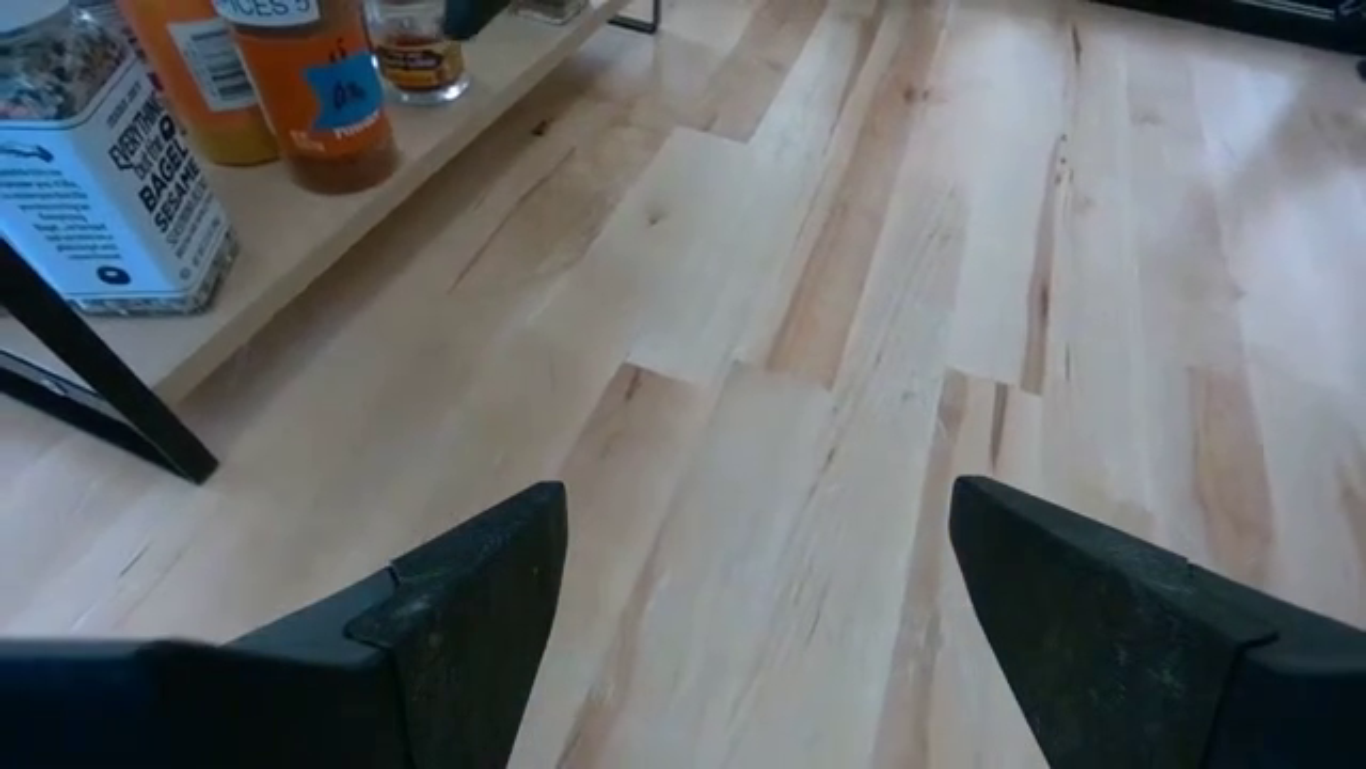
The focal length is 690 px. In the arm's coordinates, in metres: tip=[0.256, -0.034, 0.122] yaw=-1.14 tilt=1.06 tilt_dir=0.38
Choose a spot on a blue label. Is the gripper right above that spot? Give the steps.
Blue label: pixel (344, 82)
Spot straight below the gripper: (685, 734)
Offset right in the picture ~ -0.133 m
Offset up in the picture ~ 0.194 m
Picture right, in the arm's axes = (cos(yaw), sin(yaw)) = (cos(-1.14), sin(-1.14)) = (0.418, -0.909)
Picture up, in the arm's axes = (-sin(yaw), cos(yaw)) = (0.909, 0.418)
Move = offset right * picture right + offset up * picture up = -0.133 * (0.418, -0.909) + 0.194 * (0.909, 0.418) = (0.121, 0.202) m
Goal = tip + move = (0.256, -0.034) + (0.121, 0.202) = (0.377, 0.168) m
Distance to move = sqrt(0.121**2 + 0.202**2) = 0.235 m
Lined up (within 0.02 m)? 0.235 >= 0.02, so no
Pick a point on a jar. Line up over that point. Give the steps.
Jar: pixel (302, 39)
Spot straight below the gripper: (685, 734)
Offset right in the picture ~ -0.140 m
Offset up in the picture ~ 0.188 m
Picture right, in the arm's axes = (cos(yaw), sin(yaw)) = (cos(-1.14), sin(-1.14)) = (0.418, -0.909)
Picture up, in the arm's axes = (-sin(yaw), cos(yaw)) = (0.909, 0.418)
Move = offset right * picture right + offset up * picture up = -0.140 * (0.418, -0.909) + 0.188 * (0.909, 0.418) = (0.112, 0.206) m
Goal = tip + move = (0.256, -0.034) + (0.112, 0.206) = (0.368, 0.172) m
Distance to move = sqrt(0.112**2 + 0.206**2) = 0.234 m
Lined up before moving (within 0.02 m)? 0.234 >= 0.02, so no
